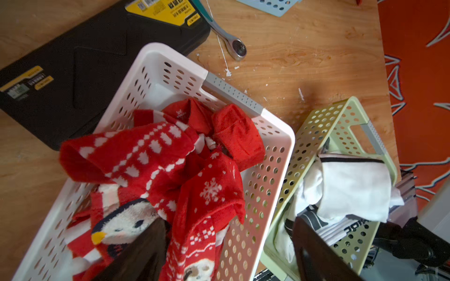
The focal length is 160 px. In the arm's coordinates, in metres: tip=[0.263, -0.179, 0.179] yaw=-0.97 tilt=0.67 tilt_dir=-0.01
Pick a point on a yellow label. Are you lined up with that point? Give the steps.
Yellow label: pixel (49, 78)
Going straight down, the gripper lands at: (201, 196)
Error right in the image ≈ -0.147 m
Error up in the image ≈ 0.113 m
Image right, in the arm's axes = (cos(yaw), sin(yaw)) = (cos(-0.97), sin(-0.97)) = (0.565, -0.825)
Image up, in the arm's axes = (-sin(yaw), cos(yaw)) = (0.825, 0.565)
Move = error right * image right + error up * image up = -0.147 * (0.565, -0.825) + 0.113 * (0.825, 0.565) = (0.010, 0.185) m
Goal = tip + move = (0.263, -0.179) + (0.010, 0.185) = (0.273, 0.006) m
Length of the move = sqrt(0.010^2 + 0.185^2) = 0.185 m
Lined up (within 0.02 m)? 0.185 >= 0.02, so no
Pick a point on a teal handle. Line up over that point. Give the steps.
Teal handle: pixel (205, 15)
Going straight down, the gripper lands at: (201, 196)
Error right in the image ≈ 0.026 m
Error up in the image ≈ 0.242 m
Image right, in the arm's axes = (cos(yaw), sin(yaw)) = (cos(-0.97), sin(-0.97)) = (0.565, -0.825)
Image up, in the arm's axes = (-sin(yaw), cos(yaw)) = (0.825, 0.565)
Move = error right * image right + error up * image up = 0.026 * (0.565, -0.825) + 0.242 * (0.825, 0.565) = (0.214, 0.115) m
Goal = tip + move = (0.263, -0.179) + (0.214, 0.115) = (0.477, -0.064) m
Length of the move = sqrt(0.214^2 + 0.115^2) = 0.243 m
Lined up already (within 0.02 m)? 0.243 >= 0.02, so no
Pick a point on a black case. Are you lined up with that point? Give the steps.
Black case: pixel (88, 57)
Going straight down, the gripper lands at: (201, 196)
Error right in the image ≈ -0.116 m
Error up in the image ≈ 0.141 m
Image right, in the arm's axes = (cos(yaw), sin(yaw)) = (cos(-0.97), sin(-0.97)) = (0.565, -0.825)
Image up, in the arm's axes = (-sin(yaw), cos(yaw)) = (0.825, 0.565)
Move = error right * image right + error up * image up = -0.116 * (0.565, -0.825) + 0.141 * (0.825, 0.565) = (0.051, 0.175) m
Goal = tip + move = (0.263, -0.179) + (0.051, 0.175) = (0.314, -0.004) m
Length of the move = sqrt(0.051^2 + 0.175^2) = 0.182 m
Lined up (within 0.02 m)? 0.182 >= 0.02, so no
